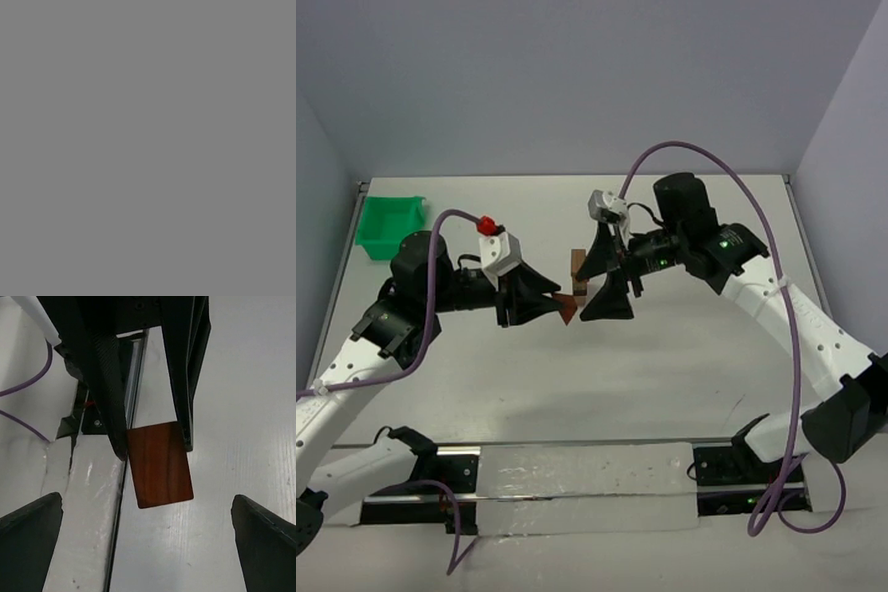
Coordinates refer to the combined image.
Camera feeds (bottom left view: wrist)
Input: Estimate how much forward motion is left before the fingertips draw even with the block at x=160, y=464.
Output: Approx. 0.8 in.
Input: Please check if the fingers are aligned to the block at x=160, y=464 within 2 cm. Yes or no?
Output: Yes.
